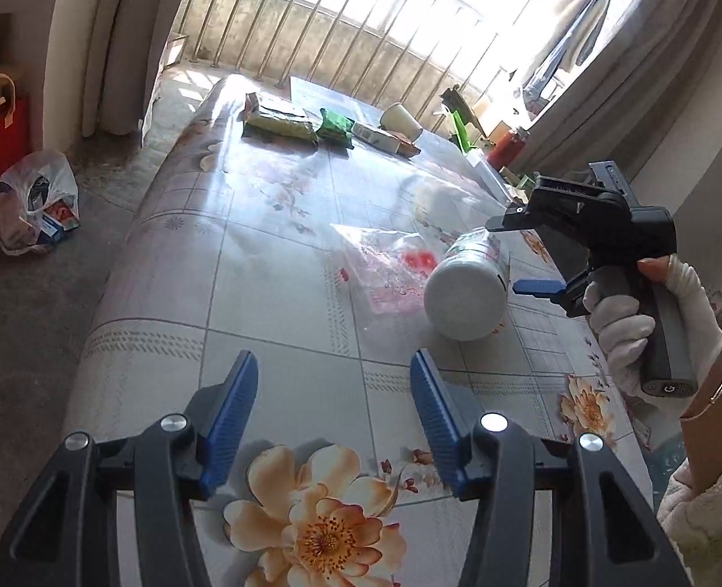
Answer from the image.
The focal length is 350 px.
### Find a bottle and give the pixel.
(x=468, y=298)

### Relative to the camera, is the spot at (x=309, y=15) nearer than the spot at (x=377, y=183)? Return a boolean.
false

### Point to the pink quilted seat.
not in view

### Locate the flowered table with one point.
(x=276, y=264)

